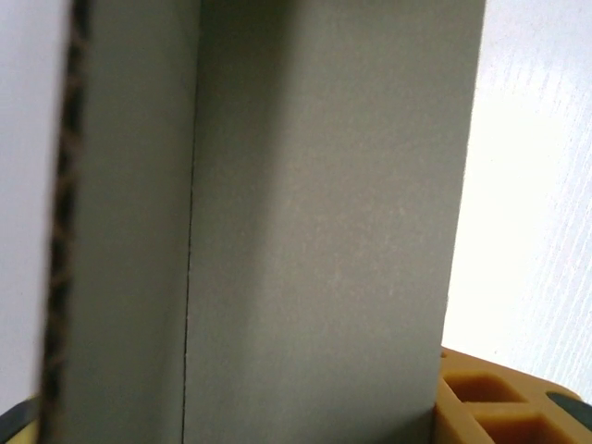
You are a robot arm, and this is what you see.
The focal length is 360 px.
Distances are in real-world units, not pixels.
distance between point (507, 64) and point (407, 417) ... 6 in
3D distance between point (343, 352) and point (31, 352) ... 7 in
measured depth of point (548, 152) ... 6 in
